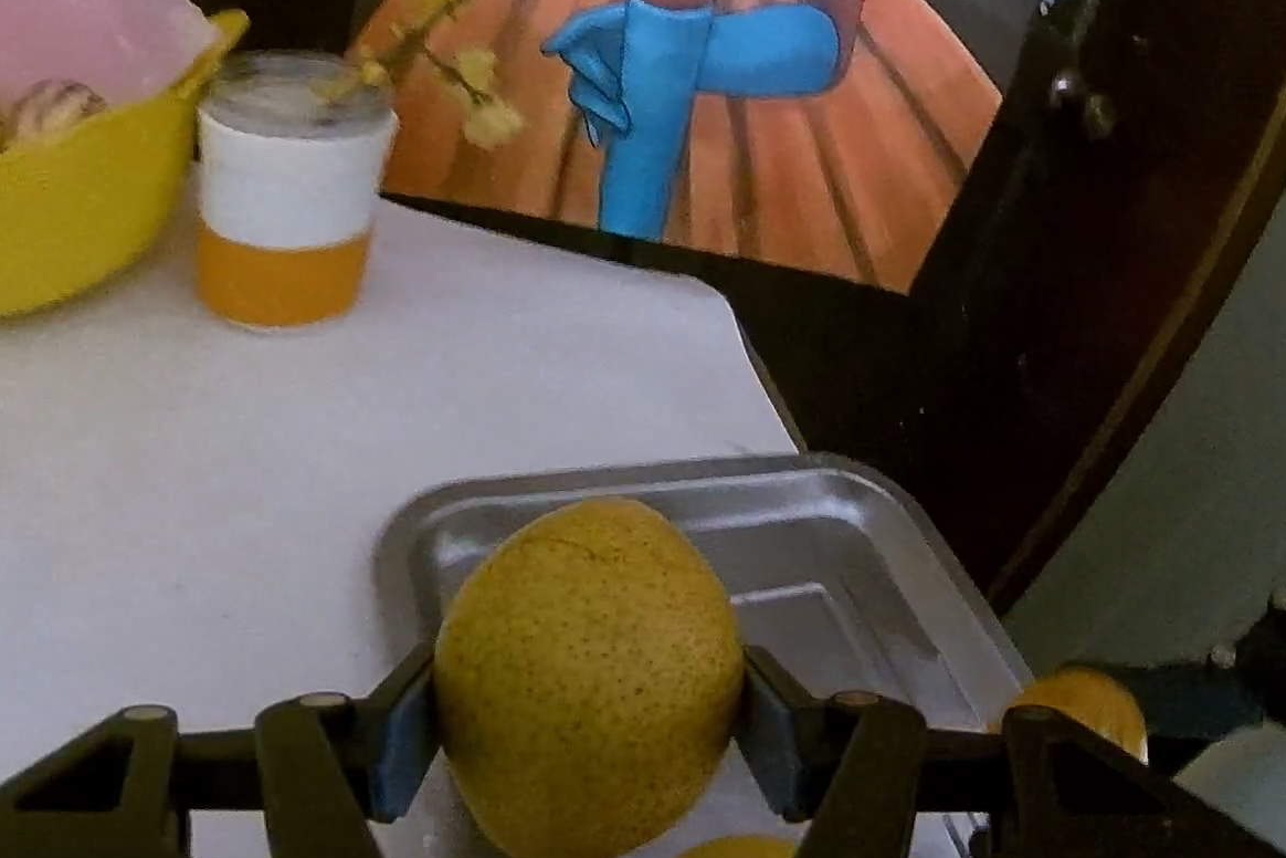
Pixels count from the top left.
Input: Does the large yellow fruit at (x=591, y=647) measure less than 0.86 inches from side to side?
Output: no
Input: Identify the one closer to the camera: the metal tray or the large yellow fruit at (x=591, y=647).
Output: large yellow fruit
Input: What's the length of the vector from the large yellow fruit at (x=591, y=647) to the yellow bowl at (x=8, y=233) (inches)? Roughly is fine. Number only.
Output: 11
